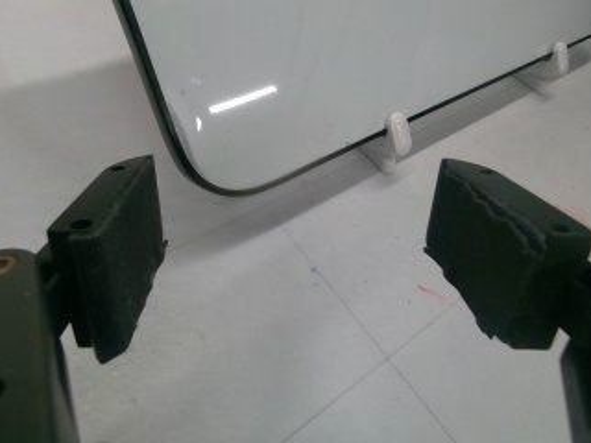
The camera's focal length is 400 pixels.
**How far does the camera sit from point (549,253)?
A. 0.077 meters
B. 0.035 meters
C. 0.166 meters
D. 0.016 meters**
A

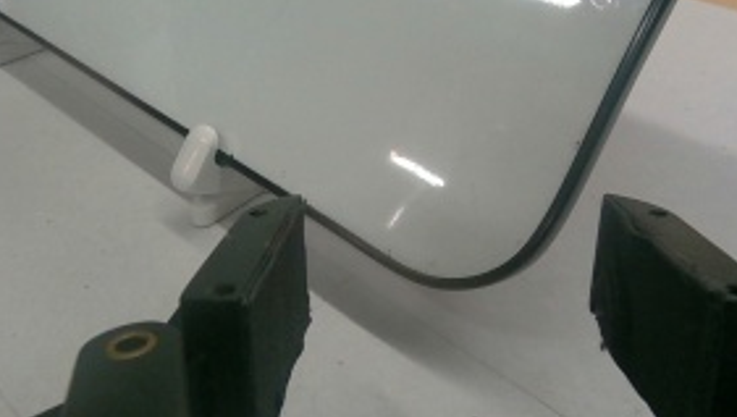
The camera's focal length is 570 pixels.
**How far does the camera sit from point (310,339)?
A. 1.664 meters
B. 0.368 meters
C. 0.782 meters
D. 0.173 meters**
D

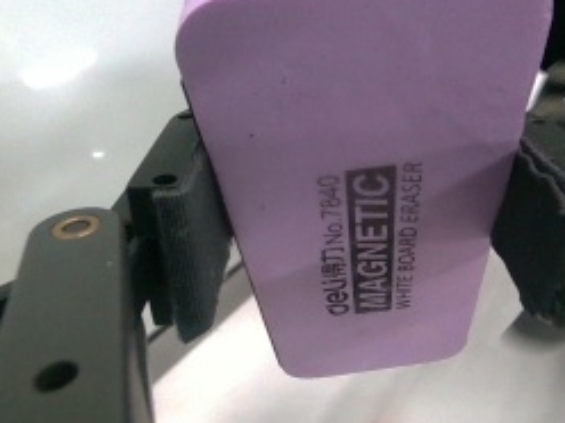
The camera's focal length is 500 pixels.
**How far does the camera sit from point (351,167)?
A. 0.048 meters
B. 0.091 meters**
B

